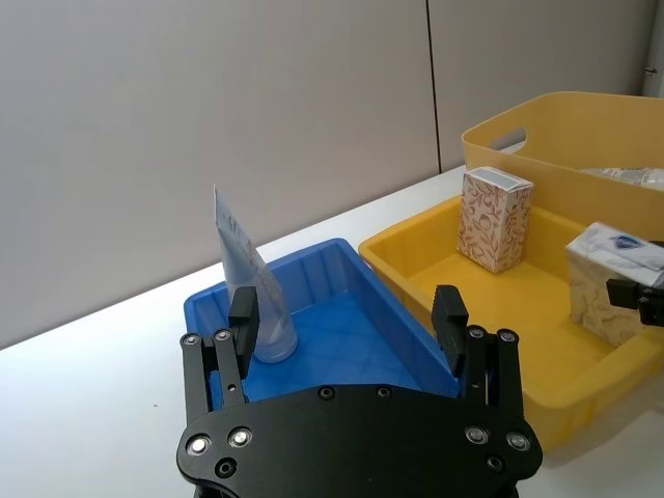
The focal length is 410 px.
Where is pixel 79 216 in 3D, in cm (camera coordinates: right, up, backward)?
(-27.7, 3.8, -44.6)

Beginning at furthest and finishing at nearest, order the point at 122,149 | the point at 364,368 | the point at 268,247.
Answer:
the point at 268,247, the point at 122,149, the point at 364,368

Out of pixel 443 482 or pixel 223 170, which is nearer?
pixel 443 482

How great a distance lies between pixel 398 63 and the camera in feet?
1.835

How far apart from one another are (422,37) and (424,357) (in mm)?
455

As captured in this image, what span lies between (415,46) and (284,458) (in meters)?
0.578

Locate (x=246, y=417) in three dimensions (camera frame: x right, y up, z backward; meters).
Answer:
(-0.024, -0.047, -0.115)

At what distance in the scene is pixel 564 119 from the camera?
20.95 inches

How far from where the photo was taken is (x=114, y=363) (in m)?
0.415

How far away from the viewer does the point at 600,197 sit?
344 millimetres

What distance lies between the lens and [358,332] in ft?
1.281

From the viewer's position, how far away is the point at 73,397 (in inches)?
15.14

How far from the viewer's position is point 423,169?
0.667 m

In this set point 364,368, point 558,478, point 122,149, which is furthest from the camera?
point 122,149

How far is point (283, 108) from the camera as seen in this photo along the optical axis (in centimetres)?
50.5

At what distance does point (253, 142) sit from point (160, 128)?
11.0 centimetres

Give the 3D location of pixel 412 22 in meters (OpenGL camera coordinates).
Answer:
(0.109, 0.304, -0.540)

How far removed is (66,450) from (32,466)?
0.025m

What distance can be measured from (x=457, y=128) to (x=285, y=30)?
32.3cm

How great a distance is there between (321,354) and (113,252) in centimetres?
28.6

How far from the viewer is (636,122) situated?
468 mm

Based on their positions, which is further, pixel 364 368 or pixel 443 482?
pixel 364 368

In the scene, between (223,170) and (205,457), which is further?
(223,170)
